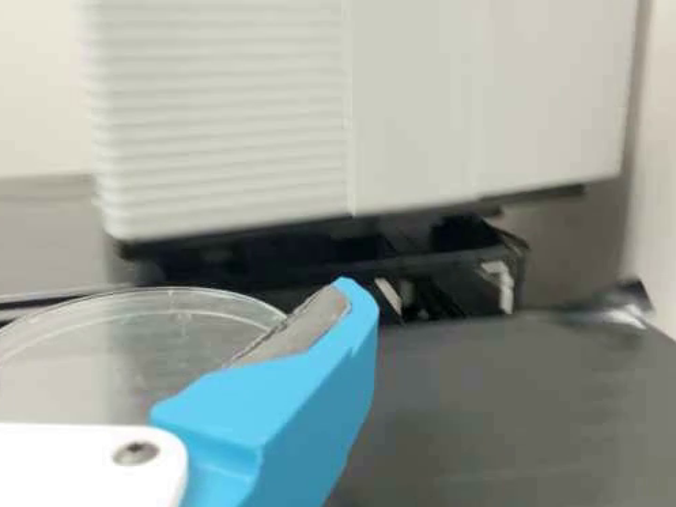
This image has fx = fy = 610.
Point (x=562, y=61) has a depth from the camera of 335 mm.
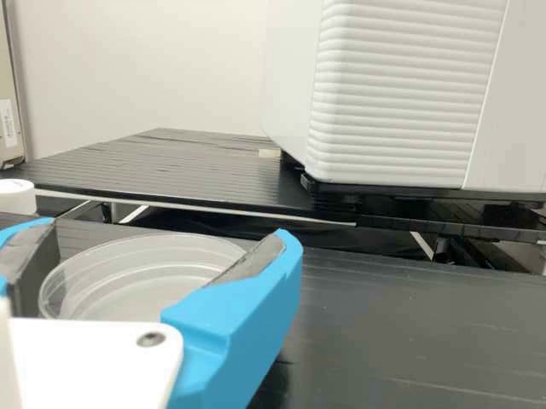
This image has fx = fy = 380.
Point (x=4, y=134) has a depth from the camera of 469 mm.
